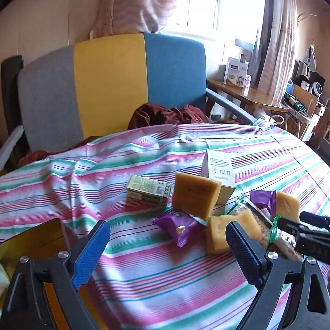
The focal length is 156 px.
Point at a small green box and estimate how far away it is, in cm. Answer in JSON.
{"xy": [148, 188], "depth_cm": 25.0}
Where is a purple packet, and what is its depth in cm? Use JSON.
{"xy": [178, 224], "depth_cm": 21.3}
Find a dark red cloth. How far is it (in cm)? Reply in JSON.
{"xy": [166, 116], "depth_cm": 54.5}
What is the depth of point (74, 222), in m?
0.222
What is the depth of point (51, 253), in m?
0.183
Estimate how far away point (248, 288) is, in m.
0.167
